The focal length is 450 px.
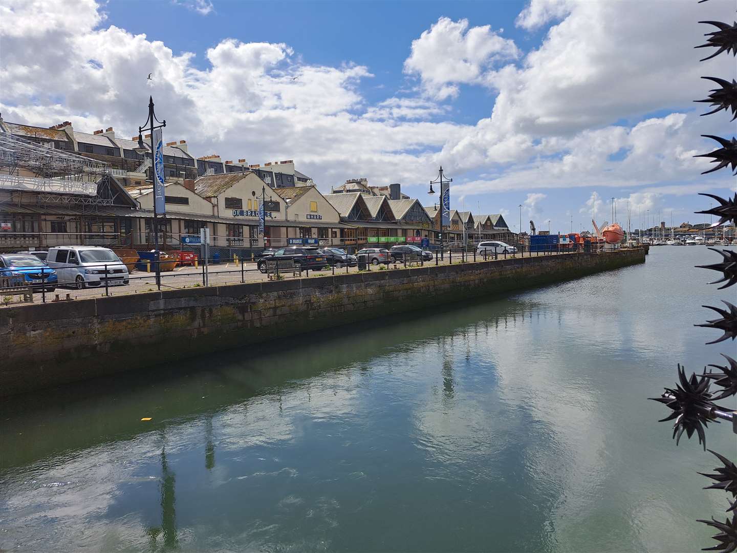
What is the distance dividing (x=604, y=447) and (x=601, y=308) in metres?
22.7

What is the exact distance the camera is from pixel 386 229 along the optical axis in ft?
231

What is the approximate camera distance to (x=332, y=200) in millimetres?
67875

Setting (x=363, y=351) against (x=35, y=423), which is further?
(x=363, y=351)

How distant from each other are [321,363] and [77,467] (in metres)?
9.58

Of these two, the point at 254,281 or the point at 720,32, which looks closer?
the point at 720,32

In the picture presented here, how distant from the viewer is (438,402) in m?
13.8

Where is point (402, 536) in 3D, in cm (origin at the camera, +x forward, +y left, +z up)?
(770, -57, -442)

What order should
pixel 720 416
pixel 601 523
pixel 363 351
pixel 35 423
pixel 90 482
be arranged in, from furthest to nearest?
pixel 363 351, pixel 35 423, pixel 90 482, pixel 601 523, pixel 720 416

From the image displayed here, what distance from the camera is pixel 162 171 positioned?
74.4ft

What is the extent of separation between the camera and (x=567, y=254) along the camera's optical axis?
54.6 metres

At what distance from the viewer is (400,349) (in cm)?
2088

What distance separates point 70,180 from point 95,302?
2963 cm

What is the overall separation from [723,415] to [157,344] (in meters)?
17.7

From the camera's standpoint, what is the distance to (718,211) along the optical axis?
269cm

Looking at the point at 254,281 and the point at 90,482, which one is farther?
the point at 254,281

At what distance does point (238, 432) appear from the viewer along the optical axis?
39.2 feet

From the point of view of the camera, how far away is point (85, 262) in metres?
19.5

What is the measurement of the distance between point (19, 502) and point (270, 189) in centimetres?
4697

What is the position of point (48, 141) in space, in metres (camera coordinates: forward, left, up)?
(61.50, 43.45, 18.40)

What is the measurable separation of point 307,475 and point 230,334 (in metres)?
11.4

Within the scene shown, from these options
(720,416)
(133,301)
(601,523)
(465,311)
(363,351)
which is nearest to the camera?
(720,416)

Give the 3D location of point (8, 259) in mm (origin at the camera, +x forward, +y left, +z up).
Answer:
(20562, 16342, 779)
